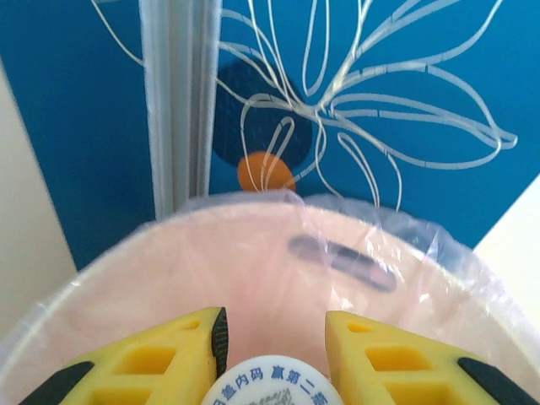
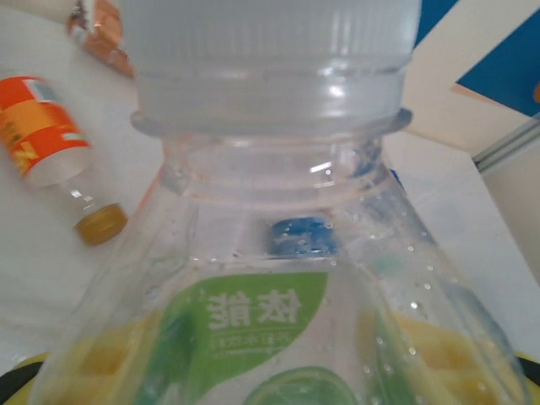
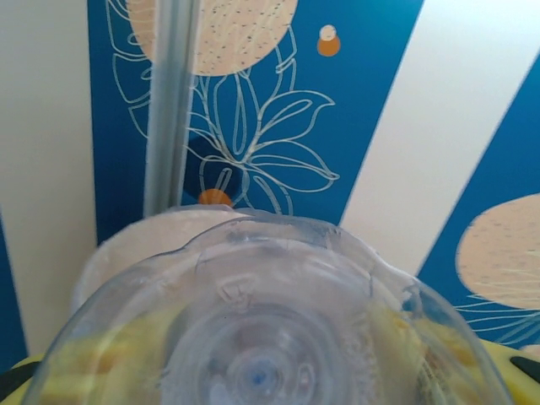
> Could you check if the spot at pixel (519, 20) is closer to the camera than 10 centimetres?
No.
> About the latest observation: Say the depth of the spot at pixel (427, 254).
44.8 centimetres.
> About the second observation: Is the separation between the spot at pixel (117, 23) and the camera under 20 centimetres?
No.
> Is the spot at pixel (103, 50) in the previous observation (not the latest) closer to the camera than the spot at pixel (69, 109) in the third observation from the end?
No.
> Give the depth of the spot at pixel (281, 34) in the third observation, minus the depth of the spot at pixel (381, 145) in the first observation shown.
14.1 centimetres.
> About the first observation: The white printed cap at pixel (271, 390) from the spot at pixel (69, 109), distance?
21.2 centimetres.
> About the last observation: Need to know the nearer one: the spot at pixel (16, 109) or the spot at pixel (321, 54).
The spot at pixel (16, 109).
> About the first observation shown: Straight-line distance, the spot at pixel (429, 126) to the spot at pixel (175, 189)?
23.5 centimetres.
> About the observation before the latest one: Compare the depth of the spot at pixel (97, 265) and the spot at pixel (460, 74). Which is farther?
The spot at pixel (460, 74).
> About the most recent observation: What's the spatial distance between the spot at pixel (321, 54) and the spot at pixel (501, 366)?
39.1 centimetres.
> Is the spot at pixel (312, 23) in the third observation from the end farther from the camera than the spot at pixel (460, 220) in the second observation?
No.
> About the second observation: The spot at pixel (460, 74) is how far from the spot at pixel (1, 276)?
67.8 centimetres.
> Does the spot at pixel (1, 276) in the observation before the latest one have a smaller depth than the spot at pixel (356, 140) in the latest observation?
Yes.
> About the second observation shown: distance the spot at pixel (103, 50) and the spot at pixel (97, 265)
24.6 centimetres.
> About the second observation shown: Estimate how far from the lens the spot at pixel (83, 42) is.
37.1 centimetres.
